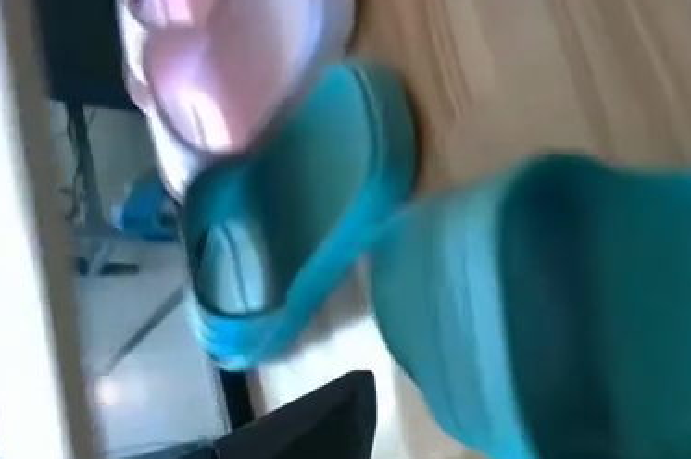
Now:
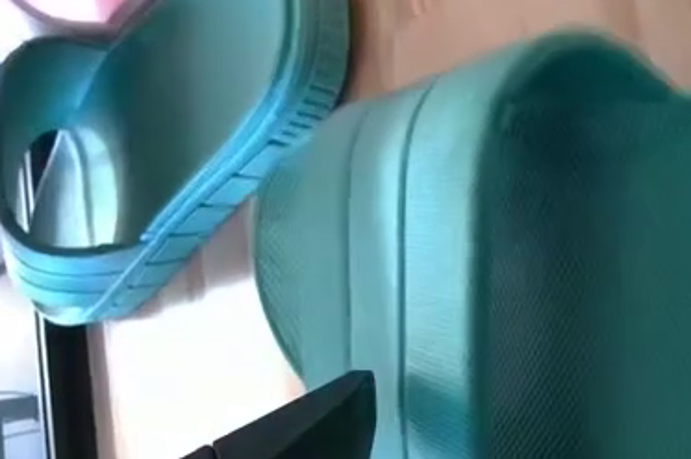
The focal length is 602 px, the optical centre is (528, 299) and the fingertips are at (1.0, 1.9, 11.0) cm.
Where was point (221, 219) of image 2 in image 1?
[337, 278]
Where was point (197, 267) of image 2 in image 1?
[324, 316]
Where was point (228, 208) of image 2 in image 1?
[342, 270]
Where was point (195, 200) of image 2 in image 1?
[318, 267]
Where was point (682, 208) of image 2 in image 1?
[641, 247]
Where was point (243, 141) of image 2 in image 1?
[347, 223]
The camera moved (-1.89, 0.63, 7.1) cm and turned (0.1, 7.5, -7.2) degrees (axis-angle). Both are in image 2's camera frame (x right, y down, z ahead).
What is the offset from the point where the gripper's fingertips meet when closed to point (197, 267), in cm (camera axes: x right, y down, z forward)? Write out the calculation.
Same point in image 1: (324, 316)
Lens distortion: small, but the point shifts too little to triangulate reliably
Depth by eye ≈ 27.2 cm
Right of the camera ≈ -15.1 cm
Down from the camera ≈ -1.5 cm
Offset = (right, down, depth) - fingertips = (-15.1, -1.5, 27.2) - (1.0, 1.9, 11.0) = (-16.1, -3.4, 16.2) cm
Between the fingers? no
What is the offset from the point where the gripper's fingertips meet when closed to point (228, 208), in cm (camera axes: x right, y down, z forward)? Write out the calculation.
Same point in image 1: (342, 270)
Lens distortion: small
With the camera's turn undone = (342, 270) rotated by (-0.1, -7.5, 7.2) degrees = (257, 240)
Parallax in y = 240 - 208 = 32 px
Pixels from centre = 240 - 299 = -59 px
Depth = (focal length · move down - pixels from centre · move ahead) / parallax = (602 · 0.63 - (-59) · 7.1) / 32 = (379.26 - (-418.9)) / 32 = 798.16 / 32 = 24.9 cm
Right of the camera = (x - centre x) · depth / focal length = (228 - 528) · 24.9 / 602 = -12.4 cm
Down from the camera = (y - centre y) · depth / focal length = (208 - 299) · 24.9 / 602 = -3.8 cm
Offset = (right, down, depth) - fingertips = (-12.4, -3.8, 24.9) - (1.0, 1.9, 11.0) = (-13.4, -5.7, 13.9) cm
Between the fingers? no
